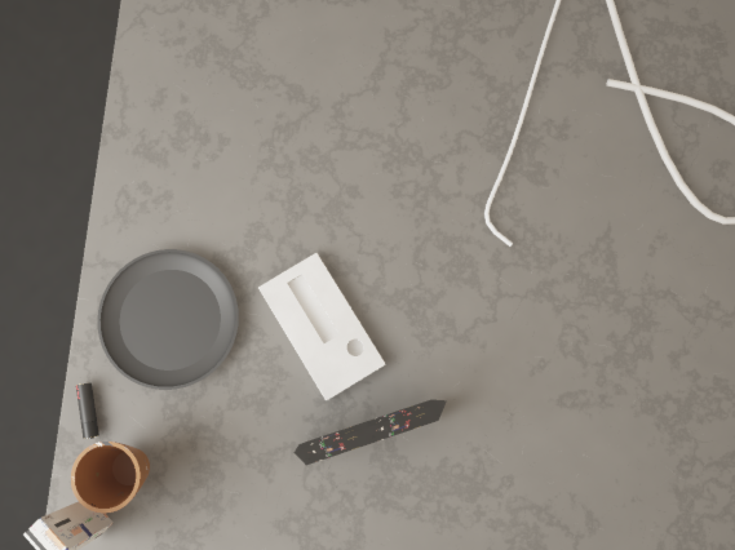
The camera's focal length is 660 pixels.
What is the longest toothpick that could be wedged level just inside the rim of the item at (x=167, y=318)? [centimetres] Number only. 13
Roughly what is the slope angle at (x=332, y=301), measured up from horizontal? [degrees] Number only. 0
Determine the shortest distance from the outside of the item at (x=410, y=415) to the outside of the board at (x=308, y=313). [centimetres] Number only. 3
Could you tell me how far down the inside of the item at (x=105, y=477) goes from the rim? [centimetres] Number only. 6
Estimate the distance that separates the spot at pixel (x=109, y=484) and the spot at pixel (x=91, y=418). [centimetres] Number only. 6
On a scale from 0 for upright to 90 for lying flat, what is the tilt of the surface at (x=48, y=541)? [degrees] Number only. 89
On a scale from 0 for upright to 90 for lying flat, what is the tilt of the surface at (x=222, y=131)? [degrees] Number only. 90
